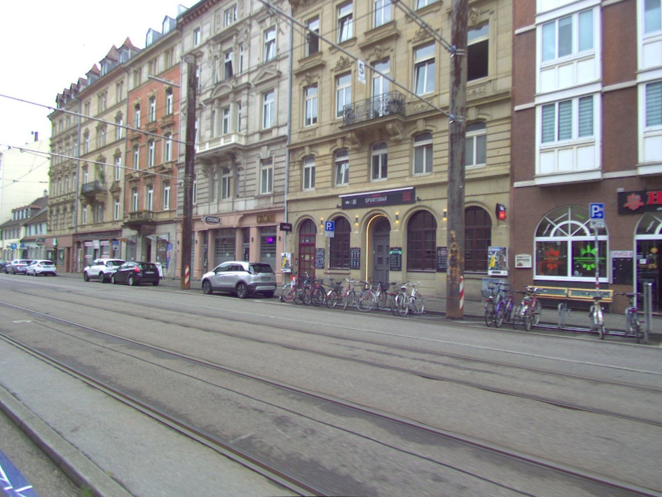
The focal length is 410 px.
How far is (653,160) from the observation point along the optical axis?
12.4m

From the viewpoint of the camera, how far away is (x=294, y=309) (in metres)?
14.0

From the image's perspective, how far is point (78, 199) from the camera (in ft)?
138

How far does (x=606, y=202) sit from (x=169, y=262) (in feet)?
87.5

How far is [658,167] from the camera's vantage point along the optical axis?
12.3m

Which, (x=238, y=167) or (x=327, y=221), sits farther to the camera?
(x=238, y=167)

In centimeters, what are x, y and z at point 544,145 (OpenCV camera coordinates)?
(722, -339, 1421)

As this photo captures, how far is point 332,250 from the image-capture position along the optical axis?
2114 centimetres

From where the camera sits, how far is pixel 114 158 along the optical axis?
37.5 metres

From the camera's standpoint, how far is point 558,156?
13.9 m

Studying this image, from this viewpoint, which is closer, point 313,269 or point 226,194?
point 313,269

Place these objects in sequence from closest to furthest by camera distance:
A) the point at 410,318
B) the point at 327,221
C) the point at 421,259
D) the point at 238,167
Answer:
1. the point at 410,318
2. the point at 421,259
3. the point at 327,221
4. the point at 238,167

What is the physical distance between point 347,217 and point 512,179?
749cm

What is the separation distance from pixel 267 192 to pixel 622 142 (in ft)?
55.2

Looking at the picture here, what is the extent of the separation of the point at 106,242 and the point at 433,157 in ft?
108

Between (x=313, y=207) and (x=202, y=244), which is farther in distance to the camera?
(x=202, y=244)

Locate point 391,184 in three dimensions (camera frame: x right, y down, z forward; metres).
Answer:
(2.64, -2.74, 18.32)

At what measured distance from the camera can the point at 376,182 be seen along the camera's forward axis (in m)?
18.9

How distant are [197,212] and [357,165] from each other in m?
13.7

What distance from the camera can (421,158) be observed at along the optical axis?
59.3 ft

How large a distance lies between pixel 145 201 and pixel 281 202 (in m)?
16.2

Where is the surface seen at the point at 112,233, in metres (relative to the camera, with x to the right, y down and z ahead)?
(-19.80, -1.28, 36.71)

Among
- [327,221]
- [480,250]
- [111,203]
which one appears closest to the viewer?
[480,250]
